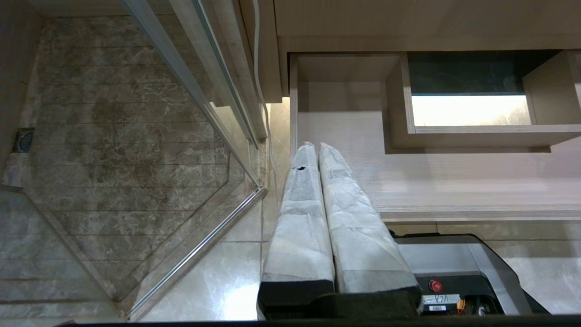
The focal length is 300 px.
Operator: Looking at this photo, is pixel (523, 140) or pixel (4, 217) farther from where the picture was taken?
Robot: Pixel (4, 217).
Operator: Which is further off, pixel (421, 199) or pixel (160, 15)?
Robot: Pixel (421, 199), I'd say.
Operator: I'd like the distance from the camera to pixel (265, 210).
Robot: 987 mm, roughly.
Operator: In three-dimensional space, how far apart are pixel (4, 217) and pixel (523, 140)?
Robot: Looks like 1596 mm.
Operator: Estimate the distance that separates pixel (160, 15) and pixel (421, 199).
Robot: That's roughly 692 mm.
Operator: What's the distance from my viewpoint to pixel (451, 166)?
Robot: Estimated at 756 mm.
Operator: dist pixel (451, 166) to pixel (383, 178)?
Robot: Close to 183 mm.
